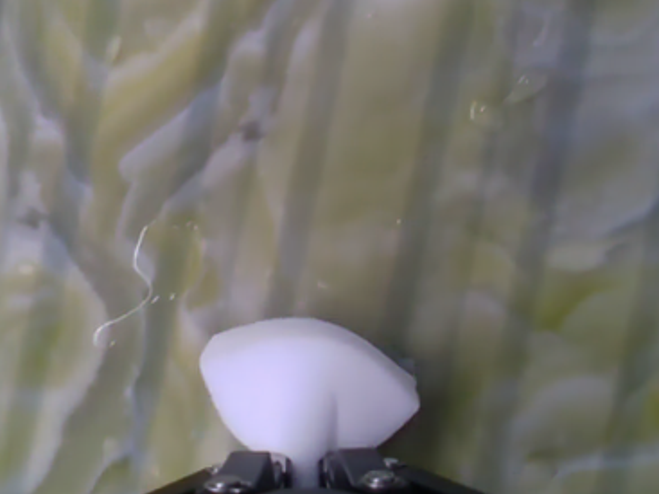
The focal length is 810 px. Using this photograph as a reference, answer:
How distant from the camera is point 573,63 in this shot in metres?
0.274

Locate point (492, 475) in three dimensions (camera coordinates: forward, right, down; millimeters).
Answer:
(276, 55, 77)

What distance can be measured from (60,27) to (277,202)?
9.7cm

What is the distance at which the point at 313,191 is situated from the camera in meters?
0.278

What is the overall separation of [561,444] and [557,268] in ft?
0.194

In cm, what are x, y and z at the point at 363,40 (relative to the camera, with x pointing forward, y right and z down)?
(27.7, 1.2, -7.1)

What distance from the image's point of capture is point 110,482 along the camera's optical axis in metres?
0.281

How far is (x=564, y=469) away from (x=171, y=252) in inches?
5.99

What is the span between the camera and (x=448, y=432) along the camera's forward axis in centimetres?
27.7

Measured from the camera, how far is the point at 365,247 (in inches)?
10.92

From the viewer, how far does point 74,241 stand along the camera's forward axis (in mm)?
281

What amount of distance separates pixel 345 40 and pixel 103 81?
0.279 feet

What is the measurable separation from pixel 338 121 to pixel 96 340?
113mm

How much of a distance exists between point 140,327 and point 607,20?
19.0cm

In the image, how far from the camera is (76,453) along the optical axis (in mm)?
281

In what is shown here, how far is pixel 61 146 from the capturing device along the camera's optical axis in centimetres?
28.0

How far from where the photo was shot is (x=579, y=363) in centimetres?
27.5

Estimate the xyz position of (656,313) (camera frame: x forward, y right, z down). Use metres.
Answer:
(0.274, 0.109, 0.022)
